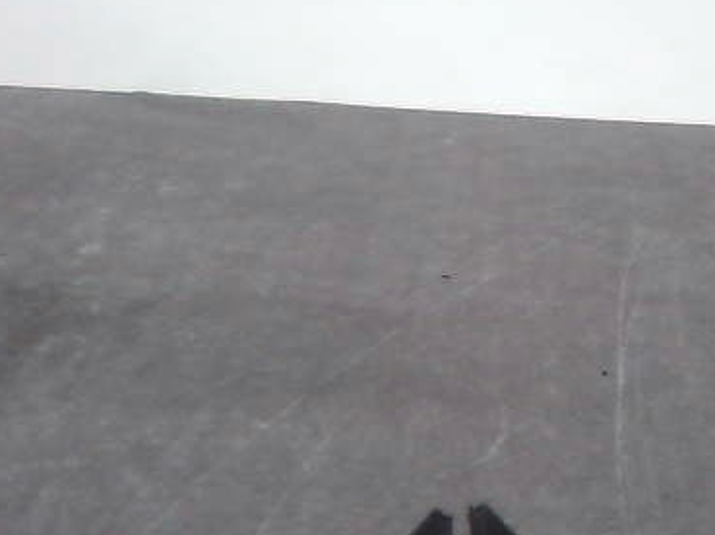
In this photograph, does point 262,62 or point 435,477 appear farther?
point 262,62

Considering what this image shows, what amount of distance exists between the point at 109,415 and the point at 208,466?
51mm

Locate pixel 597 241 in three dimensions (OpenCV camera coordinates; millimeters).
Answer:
(138, -16, 497)

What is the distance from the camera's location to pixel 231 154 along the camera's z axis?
611 mm

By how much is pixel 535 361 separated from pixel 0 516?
217 mm

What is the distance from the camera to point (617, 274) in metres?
0.461

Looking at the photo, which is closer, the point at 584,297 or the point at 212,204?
the point at 584,297

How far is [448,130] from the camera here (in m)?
0.668

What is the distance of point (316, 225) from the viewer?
0.509 meters

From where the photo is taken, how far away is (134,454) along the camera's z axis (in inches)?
12.87

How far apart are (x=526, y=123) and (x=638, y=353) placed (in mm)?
334

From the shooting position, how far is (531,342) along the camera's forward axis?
0.399m

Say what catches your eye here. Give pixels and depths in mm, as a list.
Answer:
- table (208, 351): 389 mm

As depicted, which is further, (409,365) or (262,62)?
(262,62)

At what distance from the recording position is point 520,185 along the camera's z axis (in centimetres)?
57.3

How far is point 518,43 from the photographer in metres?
0.680

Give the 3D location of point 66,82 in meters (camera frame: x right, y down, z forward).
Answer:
(-0.224, -0.143, 0.731)

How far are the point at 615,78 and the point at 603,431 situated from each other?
1.373 feet
